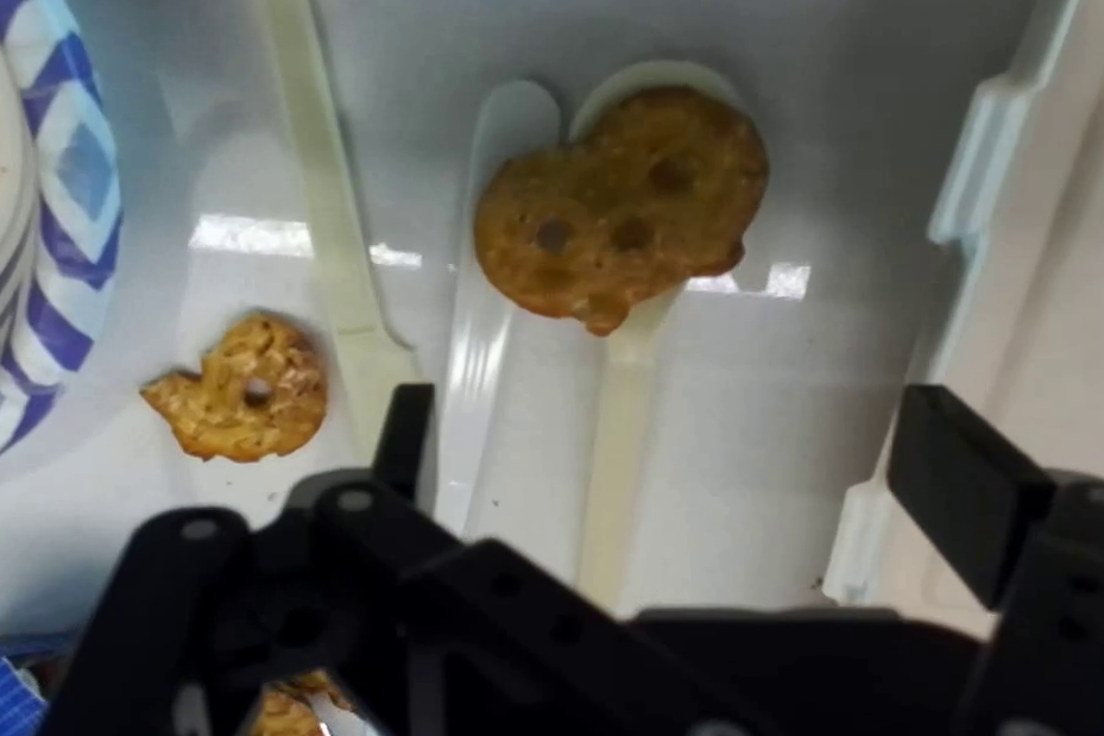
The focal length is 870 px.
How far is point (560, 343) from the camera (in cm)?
20.0
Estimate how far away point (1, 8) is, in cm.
13.2
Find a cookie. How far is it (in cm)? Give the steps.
Position in the image: (616, 213)
Opposite edges: (492, 282), (761, 140)
Size in pixels = √((761 − 492)² + (282 − 140)²) = 304 px
Real size ≈ 6.2 cm
Distance = focal length × real size ÷ size in pixels = 870 × 6.2 ÷ 304 = 17.7 cm
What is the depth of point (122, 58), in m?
0.172
